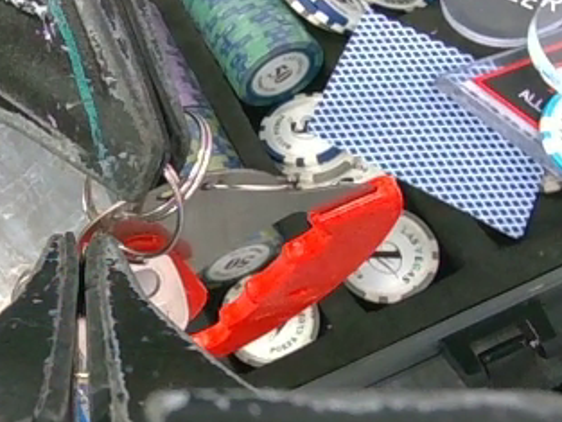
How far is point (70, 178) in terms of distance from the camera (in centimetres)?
39.5

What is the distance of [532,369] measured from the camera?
0.985 ft

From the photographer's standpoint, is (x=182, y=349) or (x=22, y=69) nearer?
(x=182, y=349)

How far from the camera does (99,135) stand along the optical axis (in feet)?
0.440

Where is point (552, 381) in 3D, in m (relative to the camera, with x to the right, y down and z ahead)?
(0.095, 0.062, 0.319)

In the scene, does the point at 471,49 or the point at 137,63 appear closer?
the point at 137,63

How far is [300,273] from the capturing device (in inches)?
6.80

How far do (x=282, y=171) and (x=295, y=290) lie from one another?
6.16 inches

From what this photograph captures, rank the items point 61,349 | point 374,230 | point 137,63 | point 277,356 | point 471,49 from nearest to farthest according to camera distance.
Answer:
point 61,349
point 137,63
point 374,230
point 277,356
point 471,49

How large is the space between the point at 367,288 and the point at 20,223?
0.596 ft

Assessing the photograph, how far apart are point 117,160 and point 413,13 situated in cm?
23.8

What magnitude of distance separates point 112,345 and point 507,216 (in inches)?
9.68

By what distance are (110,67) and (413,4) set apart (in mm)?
243

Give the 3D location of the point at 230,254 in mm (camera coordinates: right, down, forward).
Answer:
(-11, 9, 162)

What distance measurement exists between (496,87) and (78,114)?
218 millimetres

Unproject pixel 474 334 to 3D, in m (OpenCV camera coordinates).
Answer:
(0.064, 0.043, 0.297)

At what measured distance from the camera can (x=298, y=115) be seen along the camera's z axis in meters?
0.349

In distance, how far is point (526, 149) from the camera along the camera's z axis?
0.322m

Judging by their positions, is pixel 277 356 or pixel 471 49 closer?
pixel 277 356

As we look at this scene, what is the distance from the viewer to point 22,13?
0.440 ft

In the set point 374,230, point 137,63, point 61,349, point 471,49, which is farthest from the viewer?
point 471,49

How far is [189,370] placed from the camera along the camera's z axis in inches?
3.36

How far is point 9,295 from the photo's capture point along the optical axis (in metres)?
0.374
